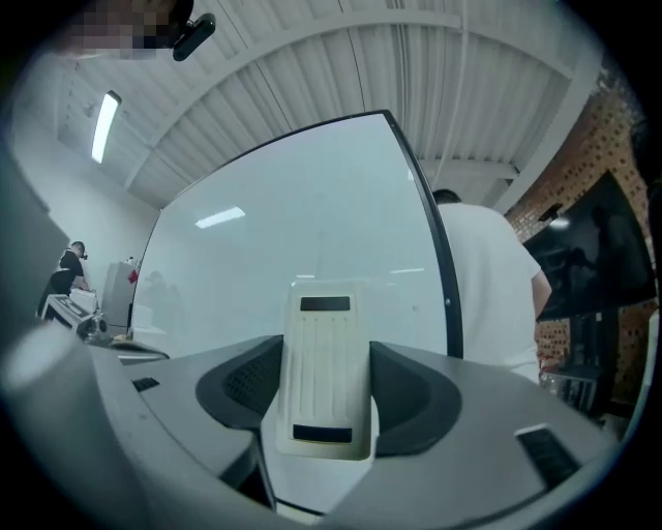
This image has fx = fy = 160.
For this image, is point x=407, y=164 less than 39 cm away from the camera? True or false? True
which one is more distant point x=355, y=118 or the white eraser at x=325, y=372 The more distant is point x=355, y=118.
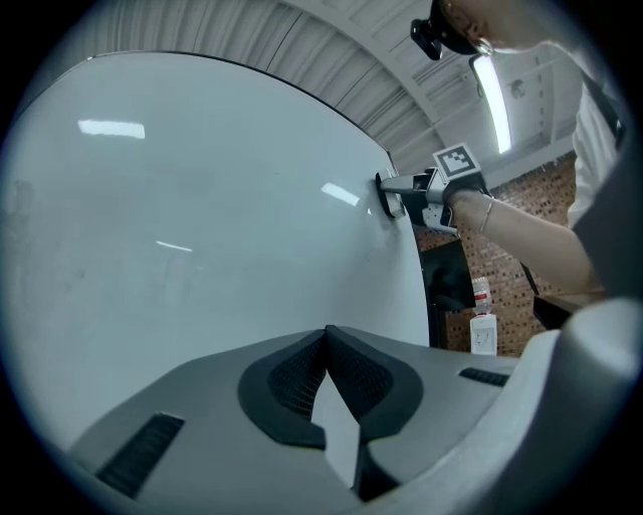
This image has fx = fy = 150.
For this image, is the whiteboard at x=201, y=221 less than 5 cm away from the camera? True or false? False
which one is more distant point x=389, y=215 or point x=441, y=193 The more distant is point x=389, y=215.
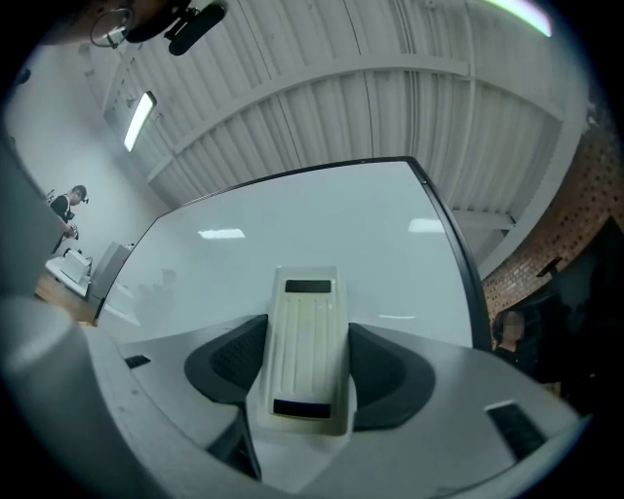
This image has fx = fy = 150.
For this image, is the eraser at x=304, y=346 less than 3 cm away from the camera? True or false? False
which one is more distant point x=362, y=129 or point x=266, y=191 The more distant is point x=362, y=129.
